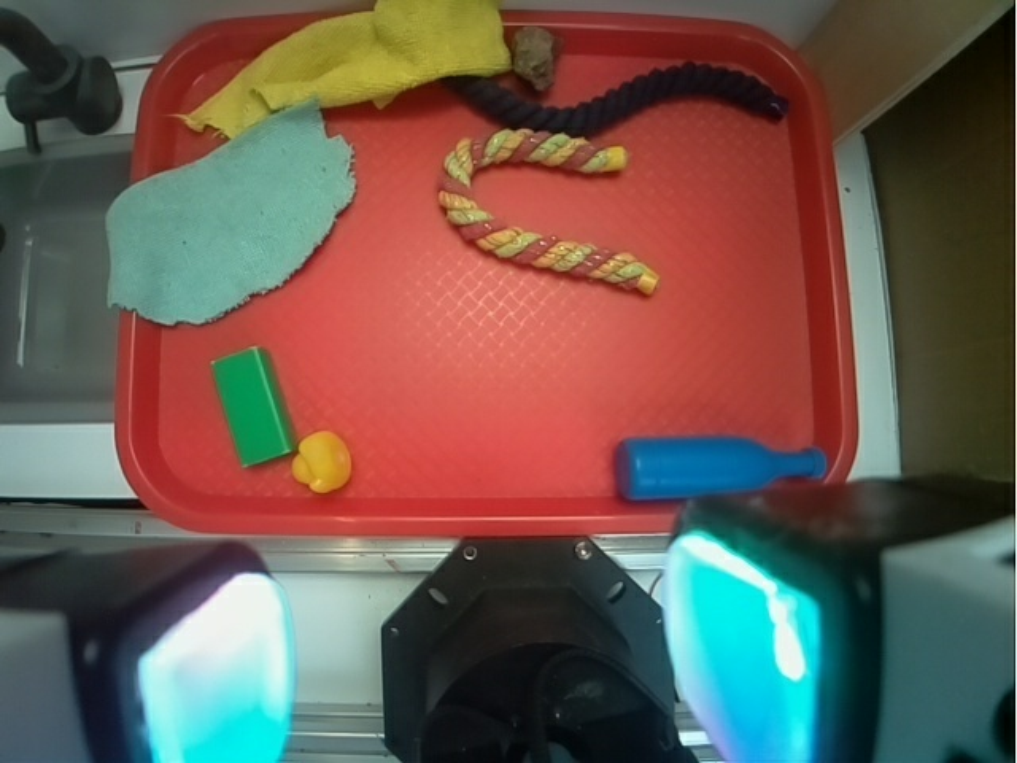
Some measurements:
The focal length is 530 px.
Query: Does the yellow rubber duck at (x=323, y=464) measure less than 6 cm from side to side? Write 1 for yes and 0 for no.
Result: 1
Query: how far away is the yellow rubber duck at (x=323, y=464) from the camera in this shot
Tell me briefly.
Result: In this image, the depth of the yellow rubber duck at (x=323, y=464) is roughly 277 mm.
